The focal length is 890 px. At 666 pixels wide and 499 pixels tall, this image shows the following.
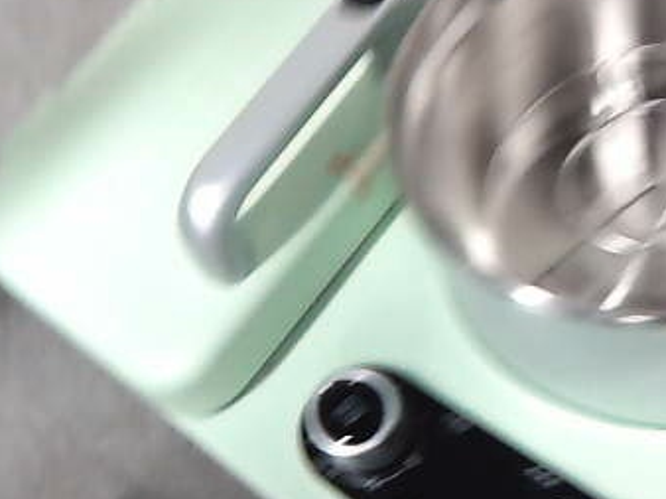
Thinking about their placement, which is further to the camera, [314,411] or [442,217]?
[314,411]

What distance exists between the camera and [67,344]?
453 mm

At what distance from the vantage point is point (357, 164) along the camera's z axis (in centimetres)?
34.7

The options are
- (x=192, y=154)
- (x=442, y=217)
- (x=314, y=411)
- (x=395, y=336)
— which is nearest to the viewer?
(x=442, y=217)

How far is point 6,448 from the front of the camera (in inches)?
16.94

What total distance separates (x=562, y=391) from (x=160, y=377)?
14.3cm

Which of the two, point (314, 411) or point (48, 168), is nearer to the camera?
point (314, 411)

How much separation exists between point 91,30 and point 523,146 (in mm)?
354

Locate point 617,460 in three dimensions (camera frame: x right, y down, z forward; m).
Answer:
(0.092, 0.069, 0.294)

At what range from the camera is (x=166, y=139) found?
0.38 metres

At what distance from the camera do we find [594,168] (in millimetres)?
314

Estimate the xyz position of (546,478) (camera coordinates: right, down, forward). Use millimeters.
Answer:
(70, 75, 295)

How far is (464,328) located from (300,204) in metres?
0.08

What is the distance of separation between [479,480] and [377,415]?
4.0 centimetres

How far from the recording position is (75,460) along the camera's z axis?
1.364 ft

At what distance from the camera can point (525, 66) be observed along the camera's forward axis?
0.31m

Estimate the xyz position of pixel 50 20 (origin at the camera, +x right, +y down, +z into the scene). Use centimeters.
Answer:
(-18.8, -15.2, 59.2)

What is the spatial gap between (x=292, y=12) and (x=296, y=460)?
0.19m

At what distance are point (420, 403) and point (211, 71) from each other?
17.0 centimetres

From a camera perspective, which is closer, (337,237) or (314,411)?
(314,411)

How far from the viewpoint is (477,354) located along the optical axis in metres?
0.33

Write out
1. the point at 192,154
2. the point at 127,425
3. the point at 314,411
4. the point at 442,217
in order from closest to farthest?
the point at 442,217 < the point at 314,411 < the point at 192,154 < the point at 127,425

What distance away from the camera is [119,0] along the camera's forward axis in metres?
0.58
